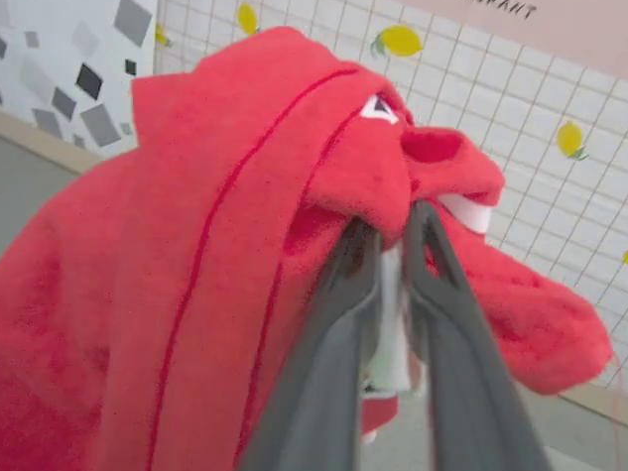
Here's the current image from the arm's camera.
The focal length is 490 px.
depth diff the surface at <169, 0> - the surface at <545, 136> = 157 mm.
depth diff the surface at <582, 248> - the surface at <590, 2> = 178 mm.
camera-to-surface at <342, 24> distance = 774 mm.
the surface at <598, 246> depth from viewpoint = 776 mm.
depth to the surface at <224, 28> = 867 mm.
